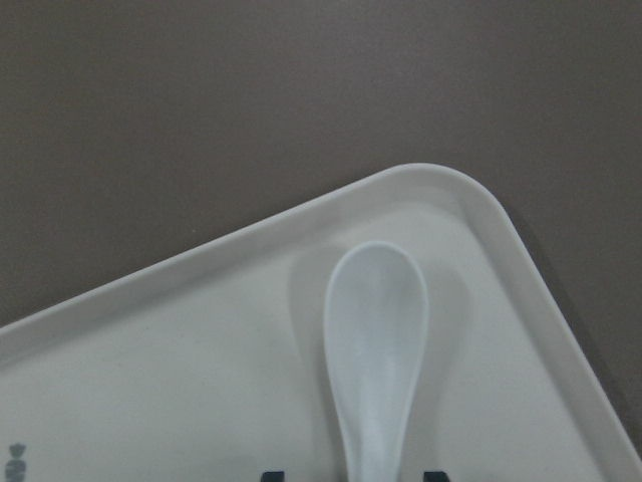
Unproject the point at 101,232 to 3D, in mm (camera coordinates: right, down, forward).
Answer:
(-84, -4, 178)

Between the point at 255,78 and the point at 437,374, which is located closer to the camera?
the point at 437,374

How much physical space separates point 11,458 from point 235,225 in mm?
110

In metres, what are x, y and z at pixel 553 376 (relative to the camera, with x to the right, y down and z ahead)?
(0.085, 0.049, 0.171)

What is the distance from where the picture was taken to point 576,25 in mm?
209

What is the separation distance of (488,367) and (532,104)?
11.2 cm

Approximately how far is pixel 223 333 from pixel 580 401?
132mm

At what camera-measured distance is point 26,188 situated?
0.181 m

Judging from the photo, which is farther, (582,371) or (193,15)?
(193,15)

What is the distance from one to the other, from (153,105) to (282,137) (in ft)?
0.178

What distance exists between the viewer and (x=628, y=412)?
170 millimetres

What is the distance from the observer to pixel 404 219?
18.3 cm

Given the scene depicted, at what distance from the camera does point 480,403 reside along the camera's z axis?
0.168 m

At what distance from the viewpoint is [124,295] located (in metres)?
0.167

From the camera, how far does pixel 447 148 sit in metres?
0.193

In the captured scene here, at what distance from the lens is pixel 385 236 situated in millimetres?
181

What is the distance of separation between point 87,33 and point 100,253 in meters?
0.097

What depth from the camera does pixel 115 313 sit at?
169 mm

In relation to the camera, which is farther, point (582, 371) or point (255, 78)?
point (255, 78)

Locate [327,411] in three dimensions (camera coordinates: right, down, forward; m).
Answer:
(0.002, 0.059, 0.165)

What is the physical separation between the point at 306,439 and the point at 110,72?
165 millimetres
